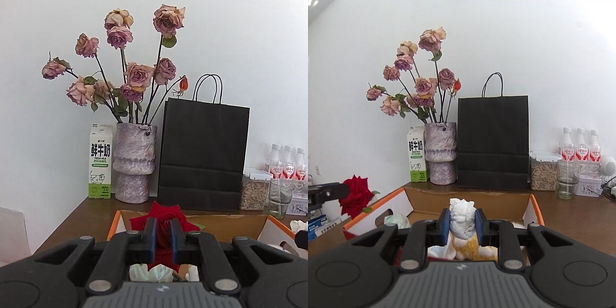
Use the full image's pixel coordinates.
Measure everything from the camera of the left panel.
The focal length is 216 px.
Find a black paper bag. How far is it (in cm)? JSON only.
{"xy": [203, 156], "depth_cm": 63.1}
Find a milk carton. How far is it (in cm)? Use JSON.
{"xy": [100, 161], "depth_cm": 64.5}
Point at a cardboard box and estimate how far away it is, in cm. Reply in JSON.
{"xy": [235, 225], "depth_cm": 43.5}
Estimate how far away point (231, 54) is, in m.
0.671
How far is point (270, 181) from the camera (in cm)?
64.4
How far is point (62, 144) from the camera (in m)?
0.732
